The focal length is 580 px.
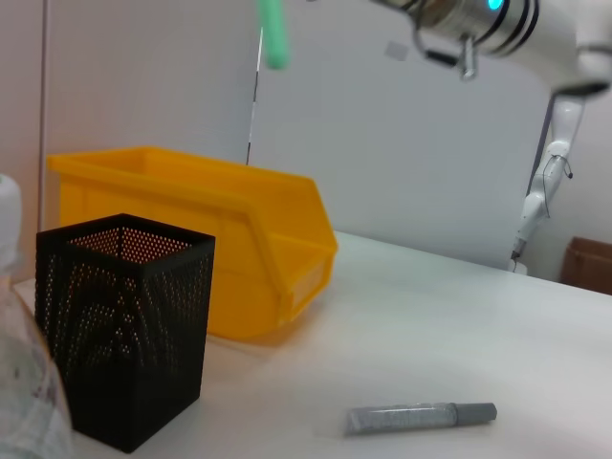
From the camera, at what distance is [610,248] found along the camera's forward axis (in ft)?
8.354

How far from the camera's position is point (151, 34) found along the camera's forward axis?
630mm

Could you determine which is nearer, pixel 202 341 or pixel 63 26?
pixel 202 341

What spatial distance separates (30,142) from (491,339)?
0.453m

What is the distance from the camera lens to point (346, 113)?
834 mm

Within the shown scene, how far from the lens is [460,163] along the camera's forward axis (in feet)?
2.620

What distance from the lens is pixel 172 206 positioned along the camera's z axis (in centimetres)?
44.7

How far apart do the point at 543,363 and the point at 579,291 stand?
0.878 feet

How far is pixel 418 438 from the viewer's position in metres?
0.374

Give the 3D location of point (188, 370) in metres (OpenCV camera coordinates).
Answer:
(-0.068, 0.085, 0.360)

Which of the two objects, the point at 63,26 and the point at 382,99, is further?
the point at 382,99

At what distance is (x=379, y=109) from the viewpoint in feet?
2.688

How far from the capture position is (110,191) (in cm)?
46.2

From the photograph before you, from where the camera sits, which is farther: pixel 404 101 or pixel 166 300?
pixel 404 101

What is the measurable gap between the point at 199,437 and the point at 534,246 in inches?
106.67

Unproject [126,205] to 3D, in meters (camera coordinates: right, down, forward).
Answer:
(-0.137, -0.022, 0.462)

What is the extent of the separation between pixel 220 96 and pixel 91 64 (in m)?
0.247

